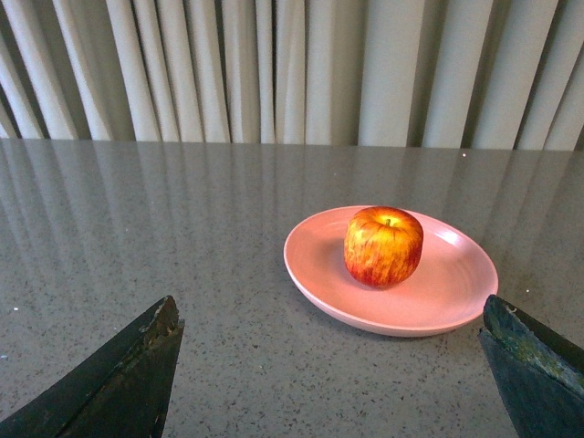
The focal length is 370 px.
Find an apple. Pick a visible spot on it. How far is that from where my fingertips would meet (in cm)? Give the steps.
Where the fingertips would meet: at (323, 301), depth ≈ 10.2 cm
Apple: at (382, 245), depth ≈ 29.9 cm
Forward = object depth - fingertip depth = 29.9 - 10.2 = 19.7 cm
Right of the fingertips ≈ 6.6 cm
Down from the fingertips ≈ -0.4 cm
Total distance = sqrt(forward^2 + right^2 + down^2) = sqrt(19.7^2 + 6.6^2 + (-0.4)^2) = 20.8 cm
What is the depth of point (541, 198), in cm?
52.5
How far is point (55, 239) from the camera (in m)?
0.416
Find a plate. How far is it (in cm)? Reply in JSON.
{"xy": [451, 297], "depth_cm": 32.4}
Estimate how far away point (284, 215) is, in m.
0.471
